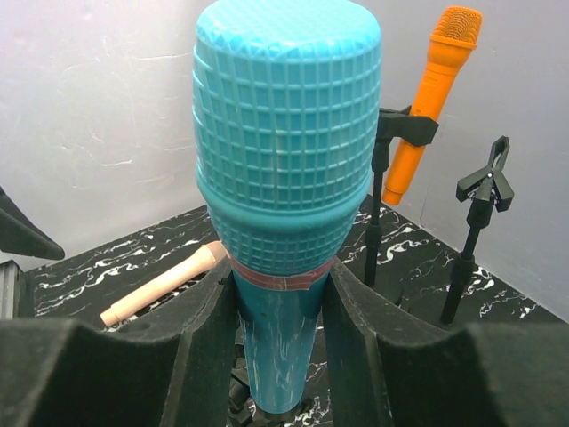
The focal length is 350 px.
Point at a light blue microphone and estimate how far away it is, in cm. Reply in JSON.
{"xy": [287, 68], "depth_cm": 6.0}
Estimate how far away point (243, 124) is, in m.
0.067
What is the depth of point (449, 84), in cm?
38.3
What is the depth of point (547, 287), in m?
0.523
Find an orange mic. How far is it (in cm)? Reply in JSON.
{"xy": [455, 35], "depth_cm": 35.5}
